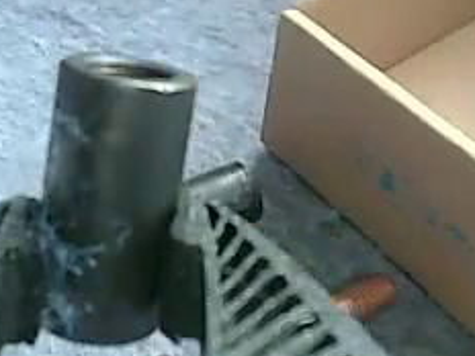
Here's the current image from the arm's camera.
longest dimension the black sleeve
3.5 cm
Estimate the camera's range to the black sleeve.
10.9 cm
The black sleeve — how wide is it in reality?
1.6 cm
